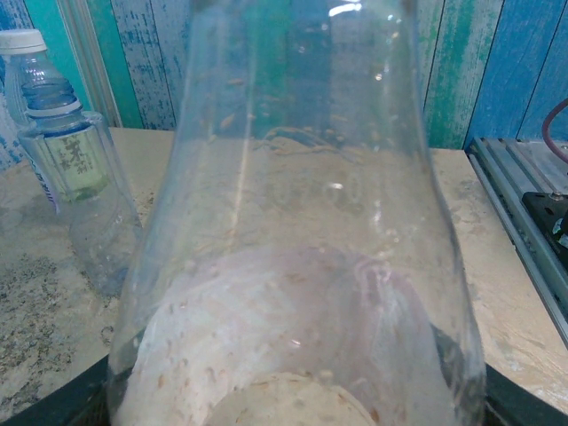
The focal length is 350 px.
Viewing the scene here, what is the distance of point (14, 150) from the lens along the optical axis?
0.57 meters

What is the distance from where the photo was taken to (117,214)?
10.80 inches

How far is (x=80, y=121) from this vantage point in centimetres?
23.7

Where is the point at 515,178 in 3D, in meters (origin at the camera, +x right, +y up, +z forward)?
(0.322, 0.049, 0.482)

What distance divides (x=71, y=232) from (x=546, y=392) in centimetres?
36.3

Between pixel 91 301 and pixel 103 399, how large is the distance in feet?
0.93

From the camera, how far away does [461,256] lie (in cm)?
35.1

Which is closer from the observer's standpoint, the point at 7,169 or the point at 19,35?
the point at 19,35

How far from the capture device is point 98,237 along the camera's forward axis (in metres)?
0.27

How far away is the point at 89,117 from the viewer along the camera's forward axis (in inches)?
9.58

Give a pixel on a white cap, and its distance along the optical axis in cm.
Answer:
(19, 40), 31.2 cm

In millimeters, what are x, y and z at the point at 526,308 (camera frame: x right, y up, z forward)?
(206, -81, 293)

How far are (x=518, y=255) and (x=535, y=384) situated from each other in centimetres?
15.2

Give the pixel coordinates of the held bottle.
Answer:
[293,223]

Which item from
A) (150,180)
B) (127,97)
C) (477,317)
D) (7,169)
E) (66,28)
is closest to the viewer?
(477,317)

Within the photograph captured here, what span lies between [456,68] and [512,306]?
417 millimetres

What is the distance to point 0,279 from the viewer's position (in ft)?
1.09

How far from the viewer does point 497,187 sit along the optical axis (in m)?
0.47

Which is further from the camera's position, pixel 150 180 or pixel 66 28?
pixel 66 28
